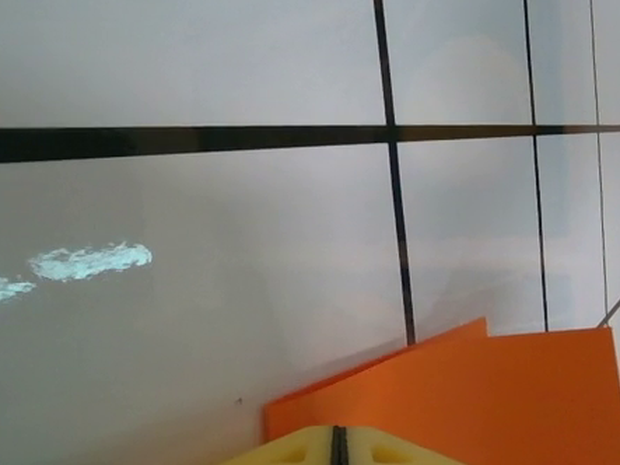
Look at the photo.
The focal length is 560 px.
Q1. How far is pixel (79,292) from where the picture was taken?
A. 14.8 centimeters B. 64.3 centimeters C. 30.9 centimeters D. 7.1 centimeters
A1. D.

Q2. If I'm looking through this camera, how far away is pixel (123,307)?
A. 3.6 centimeters B. 0.8 centimeters C. 7.6 centimeters D. 1.7 centimeters
A2. C.

Q3. Which of these is closer to the viewer: pixel (501,158) or pixel (172,198)?
A. pixel (501,158) B. pixel (172,198)
A3. B.

Q4. Along the viewing direction, how far away is pixel (31,206)?
A. 3.1 centimeters B. 6.7 centimeters C. 1.4 centimeters D. 14.6 centimeters
A4. B.

Q5. What is the distance between pixel (79,292) and pixel (608,233), measured point to point?
A. 29.4 centimeters B. 16.2 centimeters
A5. A.

Q6. What is the depth value of pixel (608,233)?
A. 29.4 centimeters B. 62.6 centimeters
A6. A.

Q7. From this vantage point, how far off is pixel (24,420)?
A. 3.2 centimeters B. 6.5 centimeters
A7. B.

